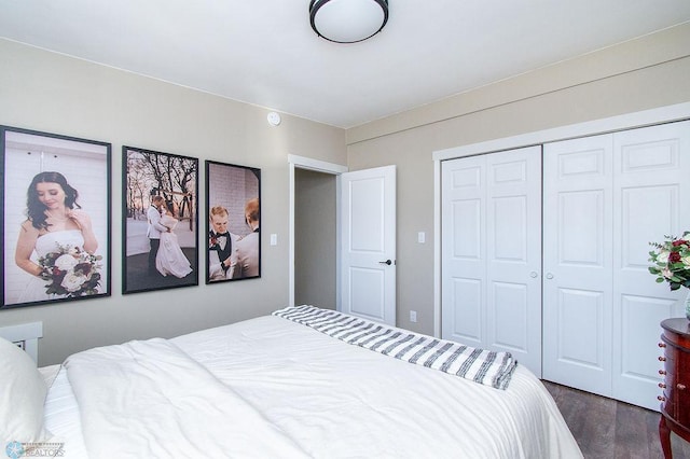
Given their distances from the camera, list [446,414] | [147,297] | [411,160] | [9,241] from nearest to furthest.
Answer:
[446,414] → [9,241] → [147,297] → [411,160]

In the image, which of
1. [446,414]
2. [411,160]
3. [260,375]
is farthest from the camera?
[411,160]

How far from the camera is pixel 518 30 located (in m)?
2.11

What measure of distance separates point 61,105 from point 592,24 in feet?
11.8

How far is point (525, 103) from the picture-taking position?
2.75 m

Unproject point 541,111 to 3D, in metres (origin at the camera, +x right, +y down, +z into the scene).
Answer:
(1.63, -0.98, 2.68)

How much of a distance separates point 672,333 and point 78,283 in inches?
142

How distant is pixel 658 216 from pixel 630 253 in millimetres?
303

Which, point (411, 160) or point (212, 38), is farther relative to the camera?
point (411, 160)

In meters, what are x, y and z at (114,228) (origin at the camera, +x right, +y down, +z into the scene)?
(-1.75, 0.00, 2.46)

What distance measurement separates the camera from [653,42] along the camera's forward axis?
2182 mm

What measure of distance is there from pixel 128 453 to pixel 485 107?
3.26 metres

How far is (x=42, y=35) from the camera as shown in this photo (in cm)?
209

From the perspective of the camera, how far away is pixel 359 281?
3883mm

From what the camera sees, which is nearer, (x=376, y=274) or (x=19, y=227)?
(x=19, y=227)

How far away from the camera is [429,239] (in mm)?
3391

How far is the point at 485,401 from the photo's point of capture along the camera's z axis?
117 cm

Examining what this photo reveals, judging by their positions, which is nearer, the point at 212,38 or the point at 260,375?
the point at 260,375

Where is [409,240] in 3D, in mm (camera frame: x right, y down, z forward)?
(707, 125, 3564)

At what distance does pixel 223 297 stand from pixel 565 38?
3.38m

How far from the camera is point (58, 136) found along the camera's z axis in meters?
2.24

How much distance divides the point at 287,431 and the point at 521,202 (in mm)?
2635

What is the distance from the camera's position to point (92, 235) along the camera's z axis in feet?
7.72
